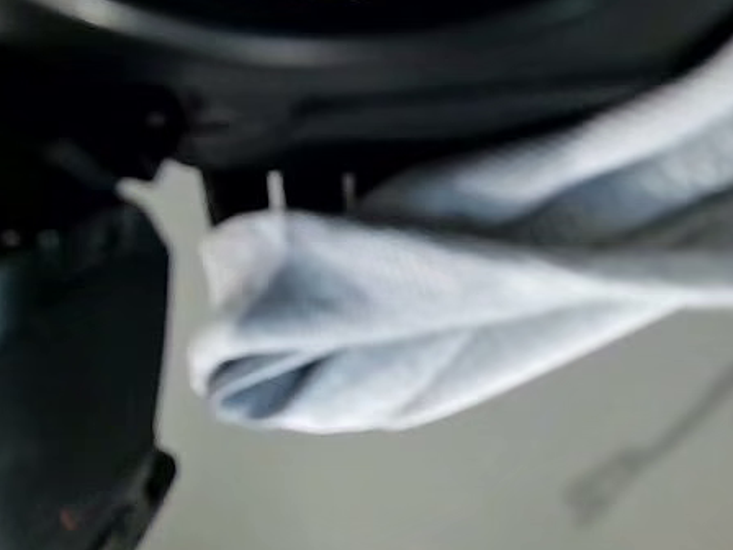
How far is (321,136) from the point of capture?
6.8 cm

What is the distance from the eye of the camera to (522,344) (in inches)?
3.83

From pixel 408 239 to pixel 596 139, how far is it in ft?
0.101

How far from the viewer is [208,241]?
0.305 ft

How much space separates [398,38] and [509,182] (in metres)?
0.031

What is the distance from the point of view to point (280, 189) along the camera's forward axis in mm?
84

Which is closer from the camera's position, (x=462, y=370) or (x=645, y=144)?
(x=645, y=144)

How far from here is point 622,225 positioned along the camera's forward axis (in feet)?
0.262

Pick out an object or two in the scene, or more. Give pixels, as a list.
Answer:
- garment (390, 334)

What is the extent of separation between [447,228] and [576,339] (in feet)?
0.121

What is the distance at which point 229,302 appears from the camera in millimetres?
89

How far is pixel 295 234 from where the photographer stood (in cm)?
8.4

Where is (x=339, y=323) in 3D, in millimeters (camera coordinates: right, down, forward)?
(-5, 8, 86)

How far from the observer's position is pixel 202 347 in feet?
0.298

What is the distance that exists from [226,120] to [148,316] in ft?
0.088

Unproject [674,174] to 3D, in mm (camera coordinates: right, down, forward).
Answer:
(46, -15, 74)

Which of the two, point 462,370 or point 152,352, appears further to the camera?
point 462,370
